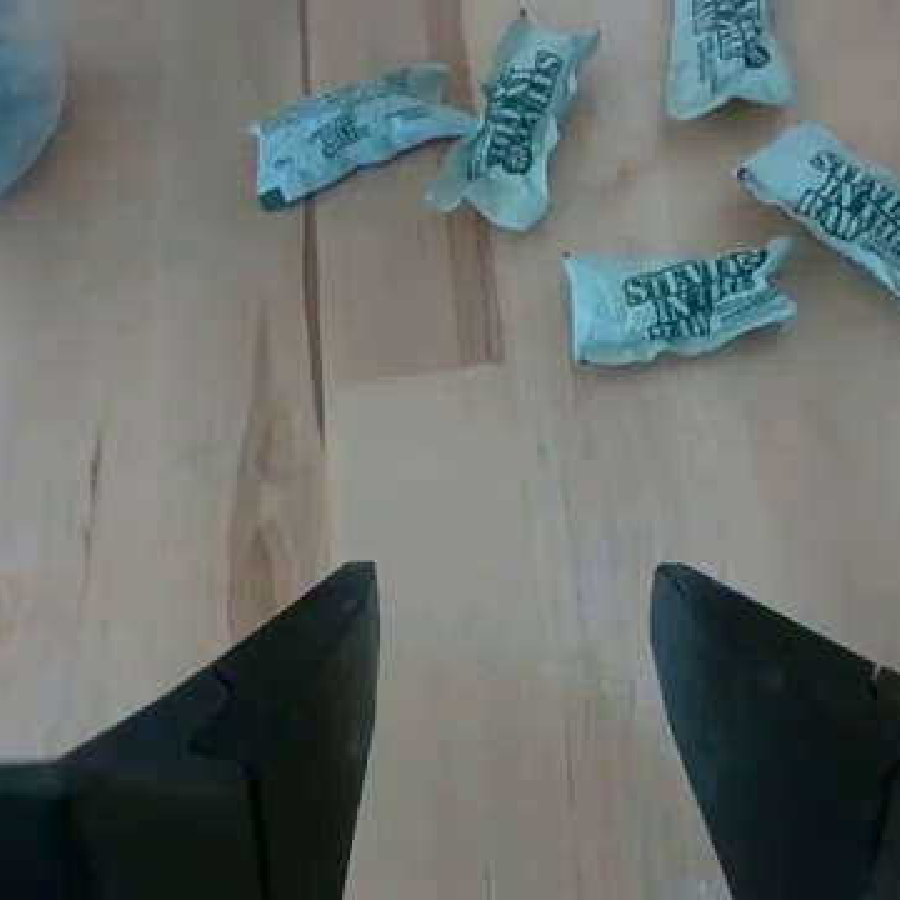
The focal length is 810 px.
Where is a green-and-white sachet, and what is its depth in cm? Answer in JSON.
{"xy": [656, 308], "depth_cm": 17.6}
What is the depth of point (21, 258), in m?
0.213
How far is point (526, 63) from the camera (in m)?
0.199
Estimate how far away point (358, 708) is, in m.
0.089
